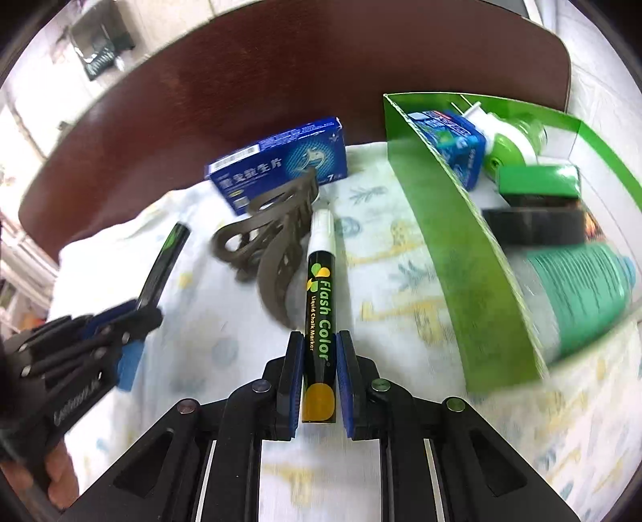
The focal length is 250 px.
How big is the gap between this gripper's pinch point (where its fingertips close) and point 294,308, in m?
0.03

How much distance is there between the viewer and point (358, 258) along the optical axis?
6.34 inches

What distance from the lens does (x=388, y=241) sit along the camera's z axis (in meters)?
0.16

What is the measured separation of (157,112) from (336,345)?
227 millimetres

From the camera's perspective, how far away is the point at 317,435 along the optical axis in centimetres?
11.1

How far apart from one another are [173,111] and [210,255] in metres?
0.13

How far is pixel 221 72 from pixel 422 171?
0.16m

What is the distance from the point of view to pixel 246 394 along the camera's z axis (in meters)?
0.07

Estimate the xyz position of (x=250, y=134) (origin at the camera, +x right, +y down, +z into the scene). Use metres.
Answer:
(-0.059, -0.118, 0.180)

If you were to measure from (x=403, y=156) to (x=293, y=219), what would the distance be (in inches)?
3.52

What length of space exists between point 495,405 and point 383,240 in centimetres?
12.8

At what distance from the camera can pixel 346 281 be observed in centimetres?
15.4

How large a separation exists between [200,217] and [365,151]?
168 mm

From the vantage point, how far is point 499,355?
71mm

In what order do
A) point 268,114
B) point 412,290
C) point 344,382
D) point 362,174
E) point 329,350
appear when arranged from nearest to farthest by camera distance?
point 344,382 < point 329,350 < point 412,290 < point 268,114 < point 362,174

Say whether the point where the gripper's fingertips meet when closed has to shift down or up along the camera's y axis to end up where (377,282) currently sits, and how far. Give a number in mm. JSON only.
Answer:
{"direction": "up", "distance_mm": 31}

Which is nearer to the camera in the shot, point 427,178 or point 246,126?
point 427,178

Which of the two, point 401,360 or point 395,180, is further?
point 395,180

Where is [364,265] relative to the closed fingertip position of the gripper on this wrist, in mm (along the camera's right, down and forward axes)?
(28, -42, 28)

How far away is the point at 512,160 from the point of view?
12.3 centimetres

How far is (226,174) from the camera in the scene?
15.9 centimetres

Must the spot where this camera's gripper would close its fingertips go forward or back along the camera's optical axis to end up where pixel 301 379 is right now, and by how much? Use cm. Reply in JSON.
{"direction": "back", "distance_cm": 3.6}

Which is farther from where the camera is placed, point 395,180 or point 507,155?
point 395,180

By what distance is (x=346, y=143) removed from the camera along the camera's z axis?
19.5 cm

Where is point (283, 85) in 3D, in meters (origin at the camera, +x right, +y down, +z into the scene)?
(-0.028, -0.144, 0.147)

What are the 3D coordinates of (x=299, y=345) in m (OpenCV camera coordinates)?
(-0.009, 0.032, 0.108)

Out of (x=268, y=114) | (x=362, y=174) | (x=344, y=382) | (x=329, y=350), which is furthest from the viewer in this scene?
(x=362, y=174)
